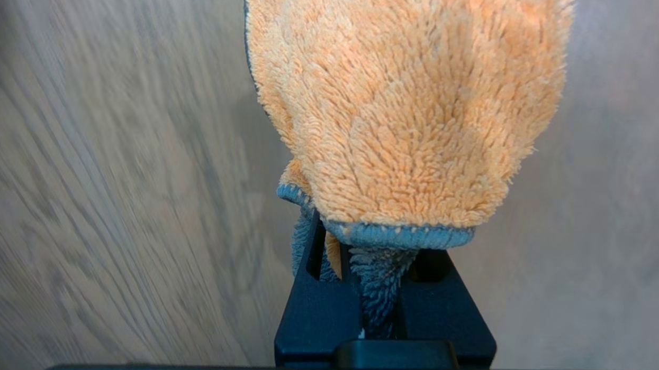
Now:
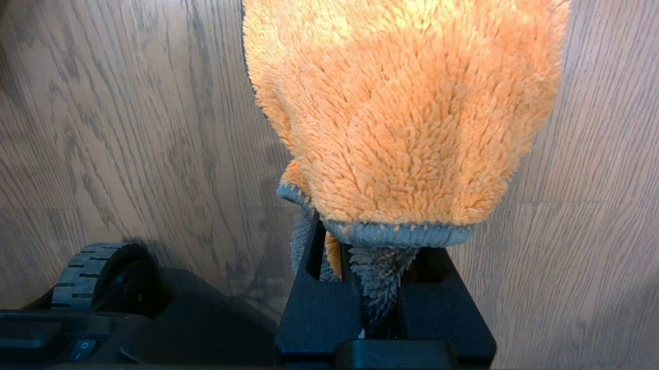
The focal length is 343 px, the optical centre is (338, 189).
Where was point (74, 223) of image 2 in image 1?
[72, 349]
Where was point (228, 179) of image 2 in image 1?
[252, 325]
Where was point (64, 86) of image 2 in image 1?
[40, 227]
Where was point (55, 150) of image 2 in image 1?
[38, 286]
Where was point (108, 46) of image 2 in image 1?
[90, 190]
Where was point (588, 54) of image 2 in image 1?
out of view
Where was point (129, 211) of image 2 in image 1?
[135, 342]
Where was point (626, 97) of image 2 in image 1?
out of view
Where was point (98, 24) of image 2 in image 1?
[74, 165]
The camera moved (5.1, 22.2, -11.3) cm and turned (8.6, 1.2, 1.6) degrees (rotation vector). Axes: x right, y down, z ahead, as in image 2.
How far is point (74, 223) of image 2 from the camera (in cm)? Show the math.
Same point in image 1: (72, 349)
Lens distortion: small
With the camera's turn undone = (72, 349) rotated by (-8.6, -1.2, -1.6) degrees = (41, 429)
Parallax in y = 429 − 223 = 206 px
Pixels from centre = 429 − 189 = 240 px
Depth = (focal length × move down − pixels from centre × move ahead) / parallax = (343 × 22.2 − 240 × (-11.3)) / 206 = (7614.6 − (-2712)) / 206 = 10326.6 / 206 = 50.1 cm
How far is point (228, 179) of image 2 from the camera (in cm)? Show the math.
Same point in image 1: (252, 325)
Lens distortion: small
With the camera's turn undone = (252, 325) rotated by (-8.6, -1.2, -1.6) degrees = (242, 393)
Parallax in y = 393 − 179 = 214 px
Pixels from centre = 393 − 189 = 204 px
Depth = (focal length × move down − pixels from centre × move ahead) / parallax = (343 × 22.2 − 204 × (-11.3)) / 214 = (7614.6 − (-2305.2)) / 214 = 9919.8 / 214 = 46.4 cm
